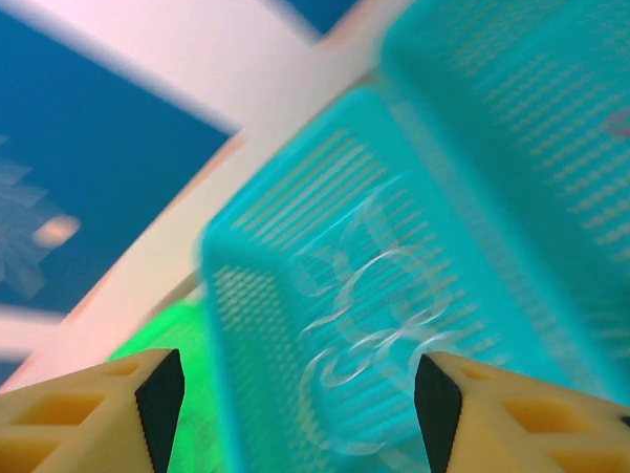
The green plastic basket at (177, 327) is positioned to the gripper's left.
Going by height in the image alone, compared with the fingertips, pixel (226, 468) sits lower.
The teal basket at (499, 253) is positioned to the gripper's right.
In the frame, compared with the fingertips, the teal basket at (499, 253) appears higher.
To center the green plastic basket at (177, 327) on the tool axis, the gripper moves 5.6 in to the left and 10.1 in down.
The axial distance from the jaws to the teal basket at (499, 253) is 5.6 in.
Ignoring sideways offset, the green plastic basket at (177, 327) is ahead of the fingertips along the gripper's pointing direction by 12.1 in.
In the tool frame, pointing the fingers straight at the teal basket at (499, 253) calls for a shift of 4.7 in to the right and 2.1 in down.
